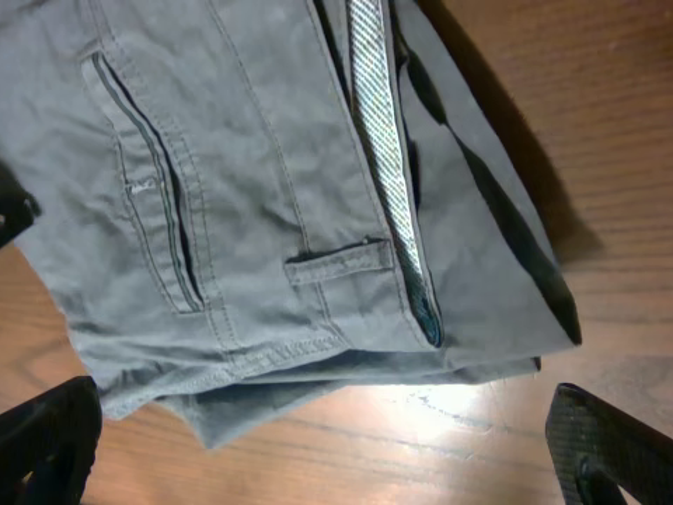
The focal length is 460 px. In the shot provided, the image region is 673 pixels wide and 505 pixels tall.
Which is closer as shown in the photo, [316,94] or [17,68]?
[316,94]

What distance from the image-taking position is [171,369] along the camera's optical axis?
0.834 ft

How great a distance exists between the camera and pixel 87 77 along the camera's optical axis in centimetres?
21.7

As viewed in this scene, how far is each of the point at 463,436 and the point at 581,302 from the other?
98mm

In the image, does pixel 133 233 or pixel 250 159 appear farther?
pixel 133 233

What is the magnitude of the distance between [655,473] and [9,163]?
31.0cm

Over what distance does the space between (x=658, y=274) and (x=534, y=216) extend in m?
0.058

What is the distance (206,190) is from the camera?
21.4 centimetres

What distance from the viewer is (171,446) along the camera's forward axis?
0.341 meters

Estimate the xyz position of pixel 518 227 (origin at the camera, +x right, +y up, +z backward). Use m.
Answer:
(0.067, 0.009, -0.170)

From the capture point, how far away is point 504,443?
9.23 inches

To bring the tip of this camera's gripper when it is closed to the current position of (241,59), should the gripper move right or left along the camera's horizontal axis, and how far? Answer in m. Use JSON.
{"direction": "left", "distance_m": 0.036}

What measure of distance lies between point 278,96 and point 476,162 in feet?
0.272

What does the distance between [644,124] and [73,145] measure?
0.845ft

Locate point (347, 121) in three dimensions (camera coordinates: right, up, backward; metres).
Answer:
(0.004, 0.051, -0.176)

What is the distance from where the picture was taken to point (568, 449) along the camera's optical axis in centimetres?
9.0

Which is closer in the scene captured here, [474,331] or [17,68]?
[474,331]

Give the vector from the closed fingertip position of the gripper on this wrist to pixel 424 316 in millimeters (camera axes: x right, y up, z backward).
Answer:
(39, 8, -93)

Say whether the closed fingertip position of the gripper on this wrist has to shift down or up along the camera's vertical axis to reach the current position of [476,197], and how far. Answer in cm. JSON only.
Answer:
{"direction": "up", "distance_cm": 5.5}

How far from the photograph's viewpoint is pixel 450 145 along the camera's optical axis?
0.172m

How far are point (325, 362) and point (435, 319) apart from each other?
66 mm

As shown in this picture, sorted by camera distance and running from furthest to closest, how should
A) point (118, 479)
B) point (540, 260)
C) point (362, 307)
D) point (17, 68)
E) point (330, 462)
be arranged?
1. point (118, 479)
2. point (330, 462)
3. point (17, 68)
4. point (362, 307)
5. point (540, 260)

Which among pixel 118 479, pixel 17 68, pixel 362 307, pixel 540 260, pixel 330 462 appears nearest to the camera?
pixel 540 260

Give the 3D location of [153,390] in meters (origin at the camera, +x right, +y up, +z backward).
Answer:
(-0.106, -0.080, -0.261)

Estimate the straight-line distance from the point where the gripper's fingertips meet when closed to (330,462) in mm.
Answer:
215

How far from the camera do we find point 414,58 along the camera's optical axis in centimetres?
16.9

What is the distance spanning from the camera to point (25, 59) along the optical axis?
0.227 metres
